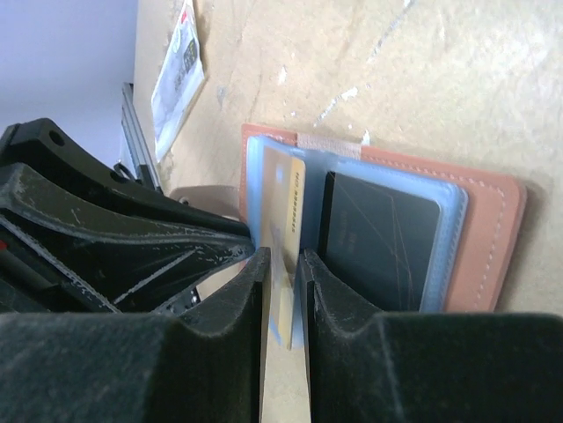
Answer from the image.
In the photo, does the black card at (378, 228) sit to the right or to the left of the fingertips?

right

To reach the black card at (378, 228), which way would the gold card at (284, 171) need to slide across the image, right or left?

right

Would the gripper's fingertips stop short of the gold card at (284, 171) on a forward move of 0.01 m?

yes

